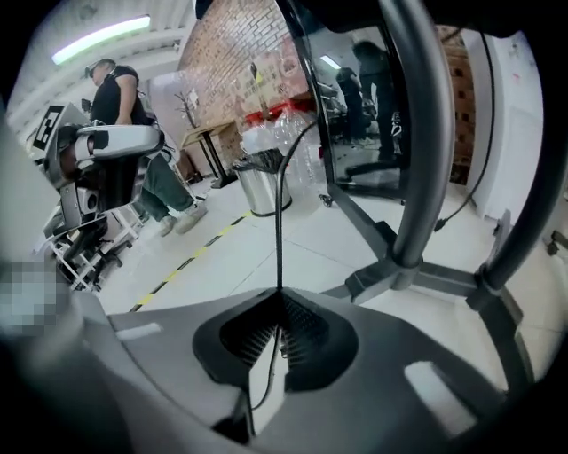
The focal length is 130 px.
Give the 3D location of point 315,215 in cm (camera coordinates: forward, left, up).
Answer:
(55.0, -13.4, 3.5)

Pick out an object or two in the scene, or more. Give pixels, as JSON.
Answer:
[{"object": "cable", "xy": [280, 231]}]

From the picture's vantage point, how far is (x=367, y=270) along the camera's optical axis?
0.184m

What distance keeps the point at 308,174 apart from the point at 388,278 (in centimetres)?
61.3

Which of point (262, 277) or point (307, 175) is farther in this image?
point (307, 175)

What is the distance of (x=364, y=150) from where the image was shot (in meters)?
0.432

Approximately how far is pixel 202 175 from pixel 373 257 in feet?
12.129

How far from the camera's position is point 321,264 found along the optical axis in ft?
1.203

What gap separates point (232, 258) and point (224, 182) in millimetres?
1288

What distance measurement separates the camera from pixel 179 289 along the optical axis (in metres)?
0.408

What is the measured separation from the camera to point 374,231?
0.804 feet

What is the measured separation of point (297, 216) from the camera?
57.9cm

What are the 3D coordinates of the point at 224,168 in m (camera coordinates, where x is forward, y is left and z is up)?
(2.065, 0.982, 0.936)

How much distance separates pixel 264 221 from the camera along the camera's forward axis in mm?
624

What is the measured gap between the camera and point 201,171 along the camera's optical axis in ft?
9.427

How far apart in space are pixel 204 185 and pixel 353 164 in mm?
2362

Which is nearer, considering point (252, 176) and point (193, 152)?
point (252, 176)
